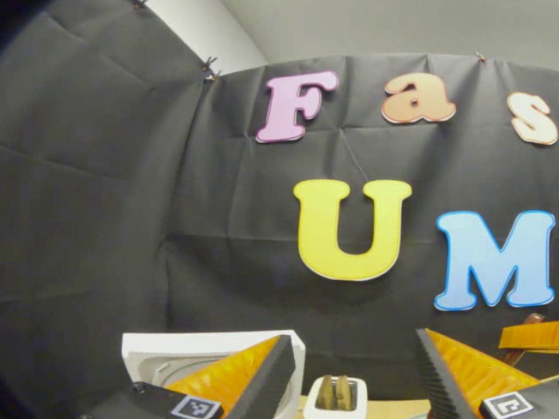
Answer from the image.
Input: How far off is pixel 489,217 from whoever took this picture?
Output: ~58.0 cm.
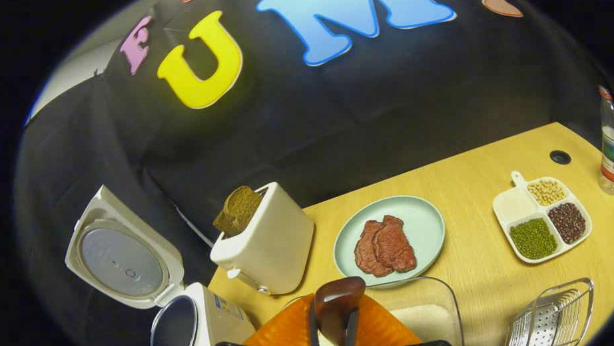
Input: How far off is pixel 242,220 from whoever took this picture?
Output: ~37.1 cm.
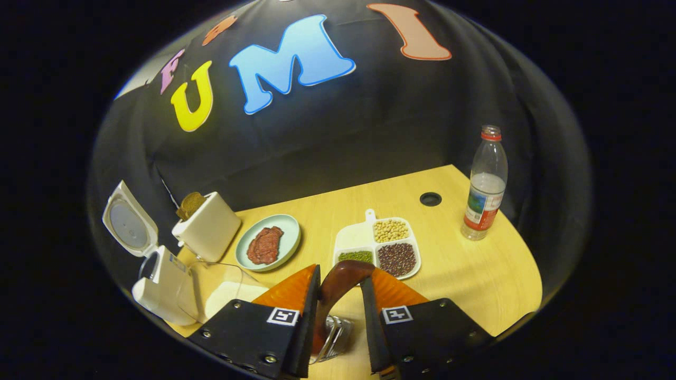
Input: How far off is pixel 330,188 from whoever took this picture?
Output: ~52.9 cm.
